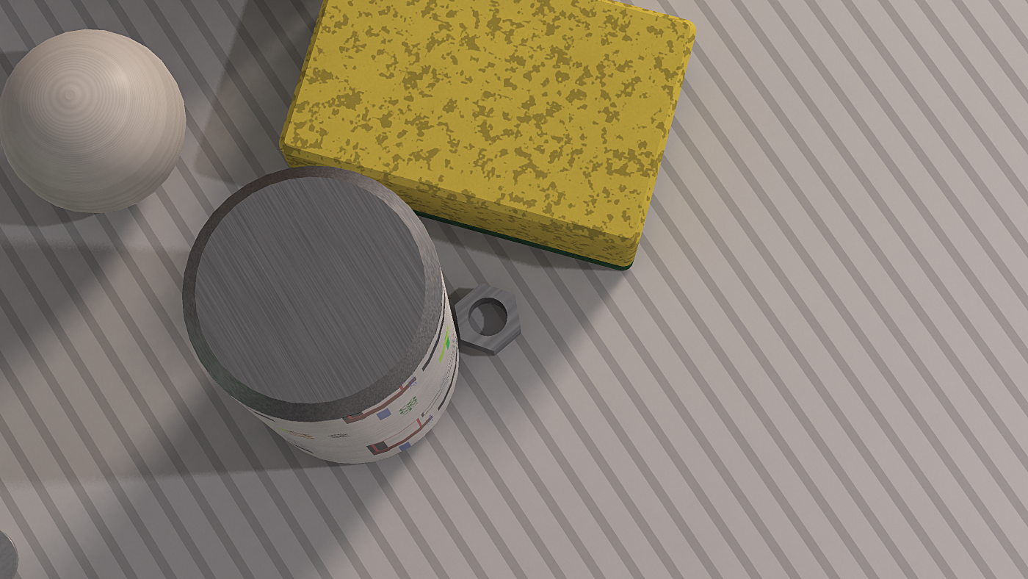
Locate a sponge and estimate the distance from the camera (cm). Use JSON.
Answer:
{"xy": [498, 113], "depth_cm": 54.1}

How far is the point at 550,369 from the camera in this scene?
566 mm

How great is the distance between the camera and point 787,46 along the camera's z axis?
586 mm

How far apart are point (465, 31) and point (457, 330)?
9.5 centimetres

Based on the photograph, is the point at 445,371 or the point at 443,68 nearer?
the point at 445,371

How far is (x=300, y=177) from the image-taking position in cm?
45.3

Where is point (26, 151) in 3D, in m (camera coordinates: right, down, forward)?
(-0.146, -0.041, 0.532)

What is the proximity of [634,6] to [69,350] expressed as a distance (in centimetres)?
20.9

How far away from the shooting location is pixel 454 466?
56.1 cm

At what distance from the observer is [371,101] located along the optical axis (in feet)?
1.78

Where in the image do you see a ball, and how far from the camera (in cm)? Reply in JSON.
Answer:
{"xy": [92, 121], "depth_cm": 52.6}

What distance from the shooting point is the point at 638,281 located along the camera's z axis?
1.875ft

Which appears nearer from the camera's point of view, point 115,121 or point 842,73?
point 115,121

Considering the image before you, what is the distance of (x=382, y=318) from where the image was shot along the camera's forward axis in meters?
0.45

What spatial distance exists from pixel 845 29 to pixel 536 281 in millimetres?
133

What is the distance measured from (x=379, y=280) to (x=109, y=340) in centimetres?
15.5

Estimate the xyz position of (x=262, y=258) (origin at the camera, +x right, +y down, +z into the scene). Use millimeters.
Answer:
(-63, -8, 449)

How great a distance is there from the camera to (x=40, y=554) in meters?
0.56

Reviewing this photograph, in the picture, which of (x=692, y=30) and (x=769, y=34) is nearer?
(x=692, y=30)
